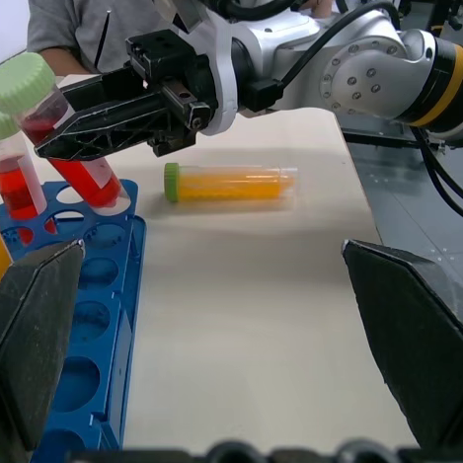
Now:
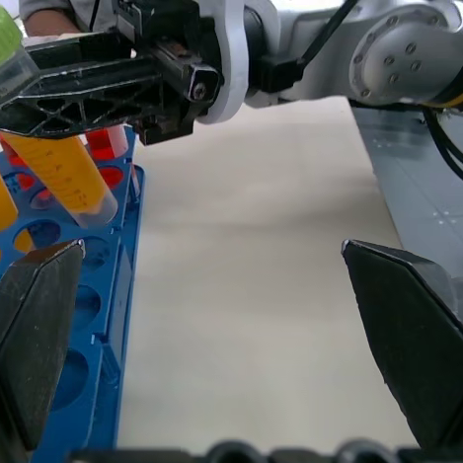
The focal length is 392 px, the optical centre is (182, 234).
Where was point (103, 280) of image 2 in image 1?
[103, 354]
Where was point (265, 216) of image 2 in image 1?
[267, 274]
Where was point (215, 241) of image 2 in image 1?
[217, 300]
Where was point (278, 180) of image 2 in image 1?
[281, 234]
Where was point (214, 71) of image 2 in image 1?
moved
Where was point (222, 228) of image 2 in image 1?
[224, 286]
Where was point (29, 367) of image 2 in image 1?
on the gripper
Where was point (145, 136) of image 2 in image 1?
moved
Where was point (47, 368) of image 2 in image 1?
on the gripper
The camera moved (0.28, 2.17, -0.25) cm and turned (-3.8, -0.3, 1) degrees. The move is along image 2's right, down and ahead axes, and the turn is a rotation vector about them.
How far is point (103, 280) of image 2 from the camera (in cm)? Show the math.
Same point in image 1: (103, 354)
Lens distortion: small
Corrected for the turn = (103, 354) rotated by (3.8, 0.3, -1) degrees = (108, 327)
Shift in y = 327 − 280 = 47 px
Pixels from centre = 327 − 234 = 93 px
Depth = (focal length × move down − pixels from centre × move ahead) / shift = (392 × 2.17 − 93 × (-0.25)) / 47 = (850.64 − (-23.25)) / 47 = 873.89 / 47 = 18.6 cm
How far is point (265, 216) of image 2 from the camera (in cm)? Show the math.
Same point in image 1: (267, 274)
Lens distortion: small
Corrected for the turn = (267, 274) rotated by (3.8, 0.3, -1) degrees = (269, 246)
Shift in y = 246 − 216 = 30 px
Pixels from centre = 246 − 234 = 12 px
Depth = (focal length × move down − pixels from centre × move ahead) / shift = (392 × 2.17 − 12 × (-0.25)) / 30 = (850.64 − (-3)) / 30 = 853.64 / 30 = 28.5 cm
